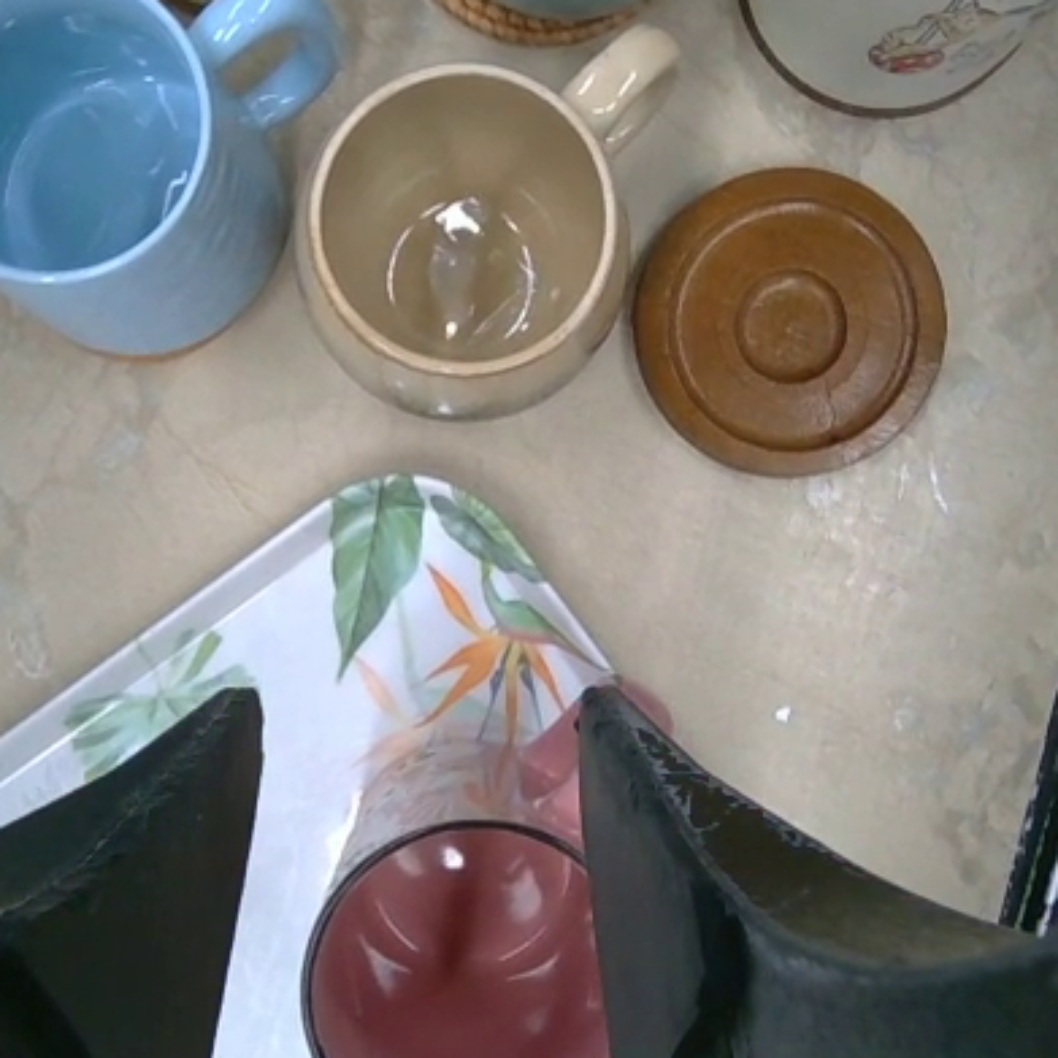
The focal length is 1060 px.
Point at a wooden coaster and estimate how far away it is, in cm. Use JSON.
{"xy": [791, 296], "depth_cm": 37.4}
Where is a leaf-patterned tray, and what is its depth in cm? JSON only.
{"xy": [393, 621], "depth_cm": 37.9}
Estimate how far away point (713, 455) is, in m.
0.37
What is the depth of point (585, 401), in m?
0.38
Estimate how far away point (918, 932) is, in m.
0.04
